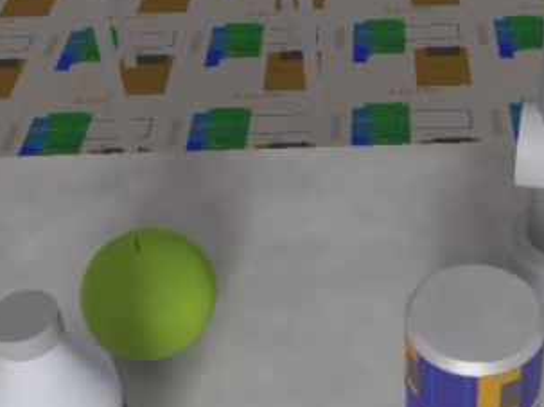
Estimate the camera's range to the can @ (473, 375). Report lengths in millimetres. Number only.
480
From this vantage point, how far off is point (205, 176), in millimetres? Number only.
774
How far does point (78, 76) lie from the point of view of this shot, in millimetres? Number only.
2365
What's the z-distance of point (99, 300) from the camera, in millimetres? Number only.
606
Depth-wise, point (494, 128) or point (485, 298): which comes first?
point (485, 298)
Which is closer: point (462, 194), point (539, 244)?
point (539, 244)
